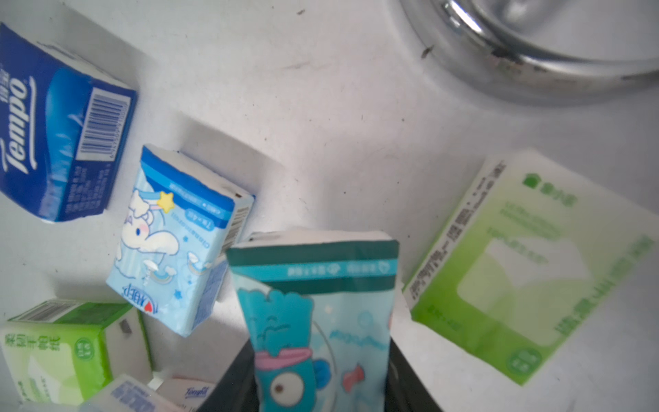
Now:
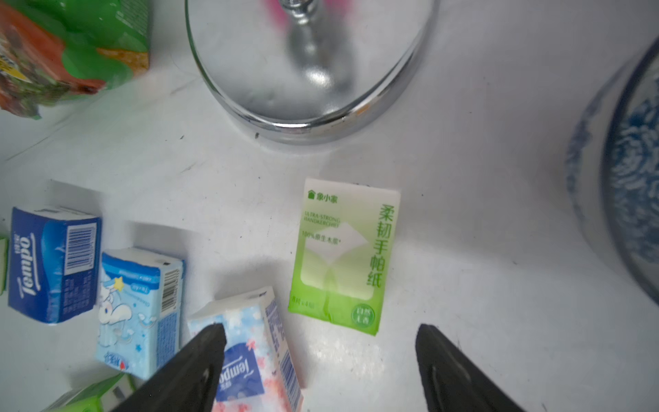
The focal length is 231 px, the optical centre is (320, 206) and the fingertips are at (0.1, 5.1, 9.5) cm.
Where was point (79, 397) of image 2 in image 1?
[73, 318]
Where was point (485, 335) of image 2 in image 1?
out of view
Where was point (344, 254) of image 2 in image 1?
[543, 280]
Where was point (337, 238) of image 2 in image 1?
[545, 256]
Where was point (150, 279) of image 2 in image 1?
[217, 213]
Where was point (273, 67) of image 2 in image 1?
out of view
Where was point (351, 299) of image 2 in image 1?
[520, 339]
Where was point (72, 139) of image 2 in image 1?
out of view
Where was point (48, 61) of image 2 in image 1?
out of view
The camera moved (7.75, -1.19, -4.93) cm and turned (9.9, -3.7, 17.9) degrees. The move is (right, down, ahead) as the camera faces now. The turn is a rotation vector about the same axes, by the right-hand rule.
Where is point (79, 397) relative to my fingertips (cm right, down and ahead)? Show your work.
In image 1: (73, 318)
Lens distortion: small
With the camera's turn undone = (73, 318) rotated by (-9.9, 3.7, -17.9) degrees = (127, 440)
Shift in x = 127 - 79 = 48 px
Pixels from centre = 127 - 320 = -193 px
Depth = (focal length * move right - pixels from centre * move ahead) / shift = (231 * 7.75 - (-193) * (-4.93)) / 48 = (1790.25 - 951.49) / 48 = 838.76 / 48 = 17.5 cm
Right of the camera: about -18.3 cm
Down from the camera: about 13.6 cm
Offset = (right, down, depth) - fingertips = (-18.3, 13.6, 17.5) - (0.1, 5.1, 9.5) = (-18.4, 8.5, 8.0) cm
Would closing now pinch that exact spot? no
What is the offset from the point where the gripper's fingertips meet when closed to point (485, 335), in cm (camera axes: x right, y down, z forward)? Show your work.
In image 1: out of view, so can't triangulate
Depth: about 13.7 cm
Right of the camera: about 9.8 cm
Down from the camera: about 7.2 cm
Offset = (right, down, depth) - fingertips = (9.8, 7.2, 13.7) - (0.1, 5.1, 9.5) = (9.7, 2.1, 4.2) cm
Would closing now pinch that exact spot? no
